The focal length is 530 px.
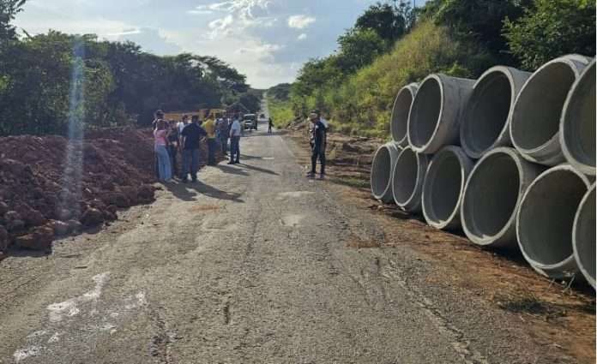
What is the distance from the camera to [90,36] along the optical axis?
3612 centimetres

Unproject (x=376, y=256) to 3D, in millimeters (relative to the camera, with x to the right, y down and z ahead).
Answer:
(899, 855, 6027)

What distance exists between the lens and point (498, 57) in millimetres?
21984

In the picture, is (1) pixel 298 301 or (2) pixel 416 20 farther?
(2) pixel 416 20

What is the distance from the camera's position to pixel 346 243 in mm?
6566

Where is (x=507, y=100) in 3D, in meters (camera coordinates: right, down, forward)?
(3.09, -1.21, 7.79)

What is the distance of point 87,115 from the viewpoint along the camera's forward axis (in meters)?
20.2

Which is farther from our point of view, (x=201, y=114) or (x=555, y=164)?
(x=201, y=114)

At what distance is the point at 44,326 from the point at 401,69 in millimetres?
23687

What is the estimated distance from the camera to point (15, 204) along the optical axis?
285 inches

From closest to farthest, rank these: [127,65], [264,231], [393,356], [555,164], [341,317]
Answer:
[393,356], [341,317], [555,164], [264,231], [127,65]

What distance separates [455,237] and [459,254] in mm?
918

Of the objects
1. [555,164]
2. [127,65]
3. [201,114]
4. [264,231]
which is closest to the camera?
[555,164]

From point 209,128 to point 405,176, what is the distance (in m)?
7.55

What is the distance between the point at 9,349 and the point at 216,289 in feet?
5.70

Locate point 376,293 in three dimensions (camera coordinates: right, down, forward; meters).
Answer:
(0.71, 1.02, 4.81)

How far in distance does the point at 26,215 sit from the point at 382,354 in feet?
18.0

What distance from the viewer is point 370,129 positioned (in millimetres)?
24562

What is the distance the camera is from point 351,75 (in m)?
37.9

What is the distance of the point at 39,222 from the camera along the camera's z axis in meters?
7.11

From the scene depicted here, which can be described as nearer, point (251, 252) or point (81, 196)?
point (251, 252)

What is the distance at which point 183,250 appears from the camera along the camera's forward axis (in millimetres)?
6281

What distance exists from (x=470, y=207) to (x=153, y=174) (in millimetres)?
8865
